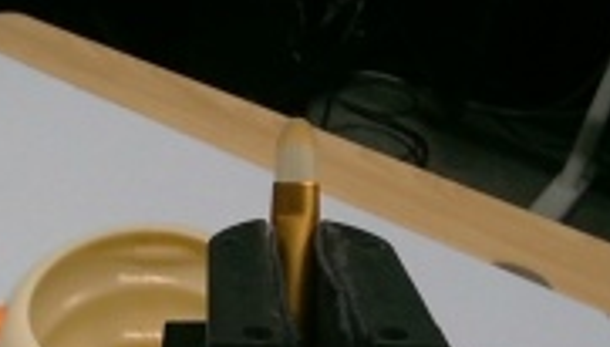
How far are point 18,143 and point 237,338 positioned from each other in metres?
0.45

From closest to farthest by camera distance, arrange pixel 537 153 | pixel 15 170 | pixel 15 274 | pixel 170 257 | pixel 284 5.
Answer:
pixel 170 257 < pixel 15 274 < pixel 15 170 < pixel 284 5 < pixel 537 153

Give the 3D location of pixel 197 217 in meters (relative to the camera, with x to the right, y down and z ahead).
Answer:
(-0.067, 0.027, 0.445)

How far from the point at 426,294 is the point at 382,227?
0.201 feet

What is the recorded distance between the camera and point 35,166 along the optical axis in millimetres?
466

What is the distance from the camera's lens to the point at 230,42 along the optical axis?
1652mm

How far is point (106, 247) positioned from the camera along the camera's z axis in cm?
27.1

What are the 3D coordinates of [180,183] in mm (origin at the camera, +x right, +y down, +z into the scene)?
(-81, 7, 471)

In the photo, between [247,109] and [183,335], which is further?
[247,109]

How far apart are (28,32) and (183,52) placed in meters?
0.95

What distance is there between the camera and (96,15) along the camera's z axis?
5.500ft

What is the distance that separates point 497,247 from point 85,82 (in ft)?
1.14

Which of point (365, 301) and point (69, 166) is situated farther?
point (69, 166)

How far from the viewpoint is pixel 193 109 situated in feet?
1.92

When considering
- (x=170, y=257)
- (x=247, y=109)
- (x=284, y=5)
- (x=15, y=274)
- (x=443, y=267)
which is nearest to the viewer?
(x=170, y=257)

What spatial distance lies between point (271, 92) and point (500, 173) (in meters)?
0.58

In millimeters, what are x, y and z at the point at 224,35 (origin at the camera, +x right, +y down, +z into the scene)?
(-180, -297, 1629)

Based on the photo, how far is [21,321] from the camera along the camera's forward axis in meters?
0.23

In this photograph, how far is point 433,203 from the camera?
1.695 feet

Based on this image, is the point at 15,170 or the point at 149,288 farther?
the point at 15,170

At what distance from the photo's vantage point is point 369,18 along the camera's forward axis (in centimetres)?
204.5

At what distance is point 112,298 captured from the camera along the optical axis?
0.29 metres
